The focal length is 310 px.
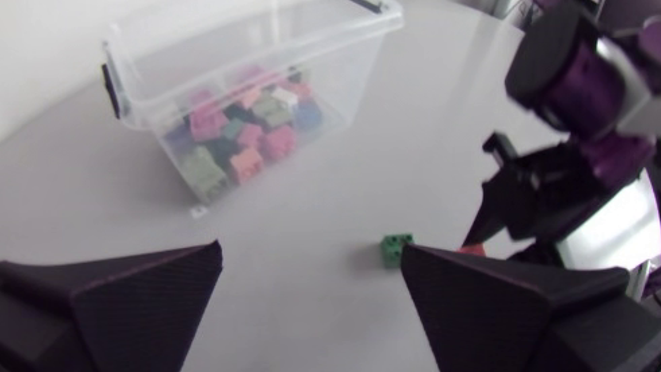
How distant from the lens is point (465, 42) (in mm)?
607

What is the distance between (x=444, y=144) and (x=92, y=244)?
1.592 feet

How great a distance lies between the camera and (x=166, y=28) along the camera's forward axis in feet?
0.90

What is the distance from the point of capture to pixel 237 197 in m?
0.34

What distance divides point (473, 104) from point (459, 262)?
482 millimetres

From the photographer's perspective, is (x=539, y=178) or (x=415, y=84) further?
(x=415, y=84)

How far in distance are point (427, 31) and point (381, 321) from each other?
23.90 inches

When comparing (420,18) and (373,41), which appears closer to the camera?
(373,41)

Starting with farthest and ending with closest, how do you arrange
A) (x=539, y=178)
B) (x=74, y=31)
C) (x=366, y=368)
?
(x=74, y=31)
(x=366, y=368)
(x=539, y=178)

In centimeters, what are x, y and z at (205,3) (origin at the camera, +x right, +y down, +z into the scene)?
(-14.3, -21.1, 28.6)

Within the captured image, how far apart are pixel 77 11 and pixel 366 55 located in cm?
49.4

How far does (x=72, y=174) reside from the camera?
1.062 ft

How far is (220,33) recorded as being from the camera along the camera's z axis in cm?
33.0

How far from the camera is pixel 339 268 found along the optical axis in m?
0.31

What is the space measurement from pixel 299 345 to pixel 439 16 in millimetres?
783

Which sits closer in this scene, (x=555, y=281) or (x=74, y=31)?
(x=555, y=281)

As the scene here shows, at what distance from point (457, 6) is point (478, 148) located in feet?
1.98

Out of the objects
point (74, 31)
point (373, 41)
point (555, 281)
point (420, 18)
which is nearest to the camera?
point (555, 281)

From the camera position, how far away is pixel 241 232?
0.32 m

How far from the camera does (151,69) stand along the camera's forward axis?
29.5cm

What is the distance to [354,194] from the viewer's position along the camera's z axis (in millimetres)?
355

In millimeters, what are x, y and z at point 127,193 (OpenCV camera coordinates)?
(-254, 12, 322)

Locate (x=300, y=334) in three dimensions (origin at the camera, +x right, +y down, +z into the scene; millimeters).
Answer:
(-26, 142, 265)
